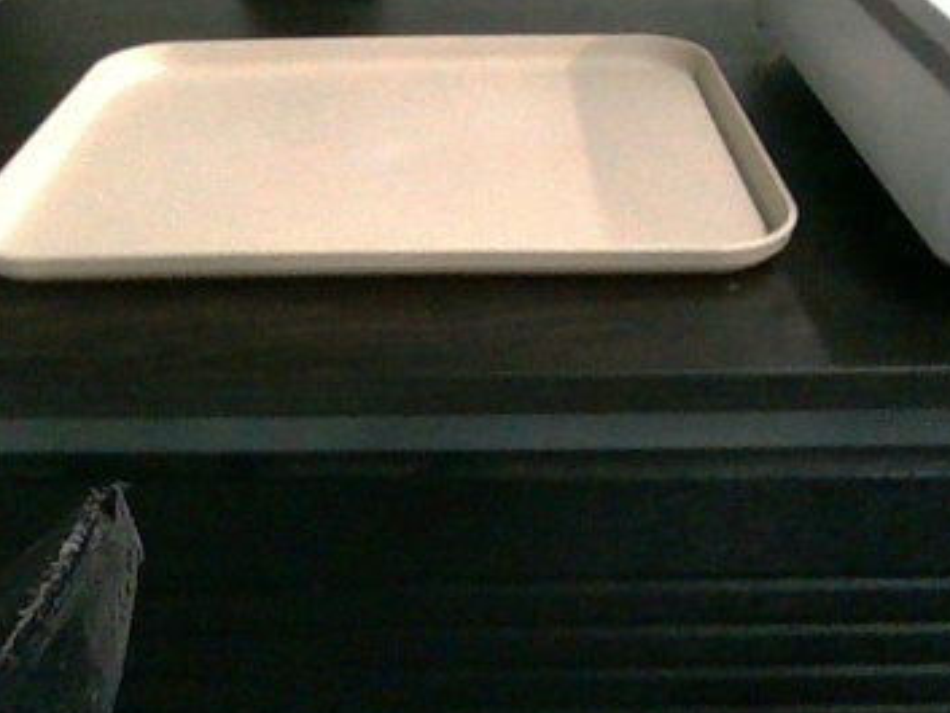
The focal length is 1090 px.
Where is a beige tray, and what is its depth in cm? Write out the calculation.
Location: (598, 152)
Opposite edges: (11, 160), (761, 151)
Apparent size = √((761 - 11)² + (160 - 151)²) = 750 px
Real size ≈ 30.5 cm
Depth = focal length · real size / apparent size = 1090 · 30.5 / 750 = 44.3 cm
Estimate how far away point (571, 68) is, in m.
0.542
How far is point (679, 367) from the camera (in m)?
0.333
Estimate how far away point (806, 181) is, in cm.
43.4
